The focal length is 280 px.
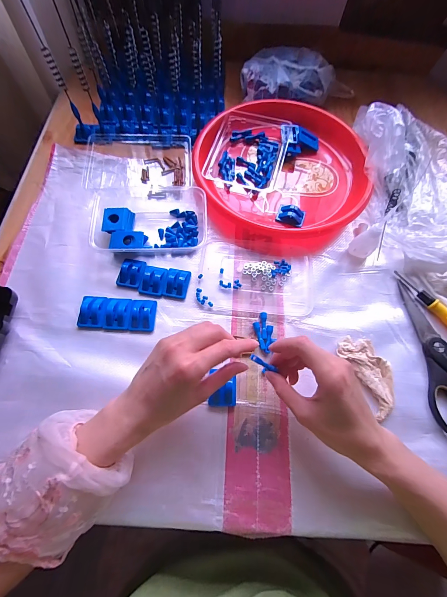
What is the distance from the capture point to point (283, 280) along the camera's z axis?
0.411m

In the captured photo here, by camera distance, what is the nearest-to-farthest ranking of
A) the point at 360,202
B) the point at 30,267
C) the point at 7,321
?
the point at 7,321, the point at 30,267, the point at 360,202

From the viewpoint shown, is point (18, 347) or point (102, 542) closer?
point (18, 347)

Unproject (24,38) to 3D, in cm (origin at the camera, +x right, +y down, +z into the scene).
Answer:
(-36.9, -48.0, 51.1)

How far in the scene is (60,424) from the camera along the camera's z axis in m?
0.273

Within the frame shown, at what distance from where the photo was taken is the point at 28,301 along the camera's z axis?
0.384m

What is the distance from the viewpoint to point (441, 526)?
26.5cm

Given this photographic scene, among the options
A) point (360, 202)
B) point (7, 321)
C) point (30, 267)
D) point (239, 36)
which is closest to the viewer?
point (7, 321)

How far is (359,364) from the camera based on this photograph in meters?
0.358

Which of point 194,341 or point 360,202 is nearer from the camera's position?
point 194,341

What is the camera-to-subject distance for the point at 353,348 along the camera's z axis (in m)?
0.371

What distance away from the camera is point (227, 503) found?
30.3 centimetres

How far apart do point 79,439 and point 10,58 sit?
2.491ft

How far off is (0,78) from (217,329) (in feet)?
3.161

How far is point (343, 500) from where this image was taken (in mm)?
310

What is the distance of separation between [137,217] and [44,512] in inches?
15.09

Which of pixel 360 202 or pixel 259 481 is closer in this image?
pixel 259 481

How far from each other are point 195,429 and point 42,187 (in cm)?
46.5

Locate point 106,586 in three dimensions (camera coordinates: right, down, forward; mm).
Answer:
(-195, 479, 460)

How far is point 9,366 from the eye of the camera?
13.69 inches

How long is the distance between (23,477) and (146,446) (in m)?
0.115

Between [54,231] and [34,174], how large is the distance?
5.49 inches

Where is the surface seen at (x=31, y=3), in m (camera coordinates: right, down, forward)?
(-0.328, -0.503, 0.471)
